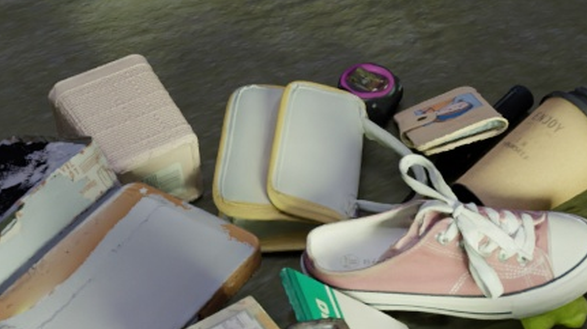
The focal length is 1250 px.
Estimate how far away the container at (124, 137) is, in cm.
105.9
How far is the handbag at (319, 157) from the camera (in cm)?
106.5
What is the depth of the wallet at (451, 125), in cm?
110.8
